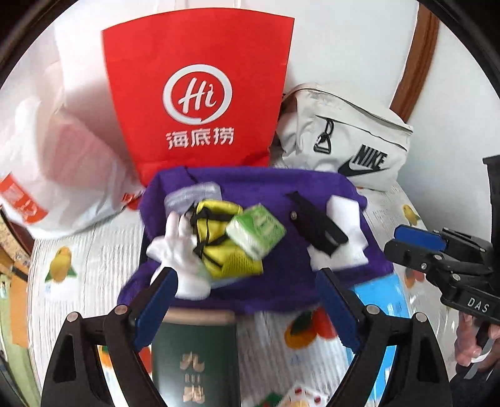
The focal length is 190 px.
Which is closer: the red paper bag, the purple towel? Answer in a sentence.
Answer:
The red paper bag and the purple towel differ in depth, and the closer of them is the red paper bag.
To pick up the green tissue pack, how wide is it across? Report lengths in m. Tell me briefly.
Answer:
The green tissue pack is roughly 0.054 m across.
